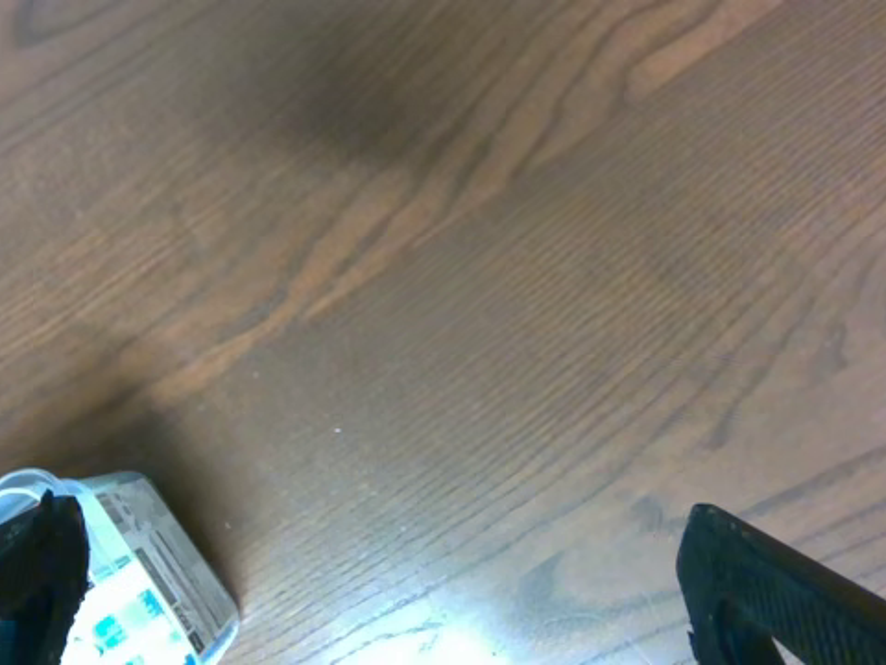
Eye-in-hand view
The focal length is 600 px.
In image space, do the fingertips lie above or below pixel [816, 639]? Above.
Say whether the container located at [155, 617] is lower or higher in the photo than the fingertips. Lower.
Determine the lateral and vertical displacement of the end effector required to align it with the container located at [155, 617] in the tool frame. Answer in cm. 10.5cm left and 16.4cm down.
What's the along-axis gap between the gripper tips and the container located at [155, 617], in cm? 12.2cm.
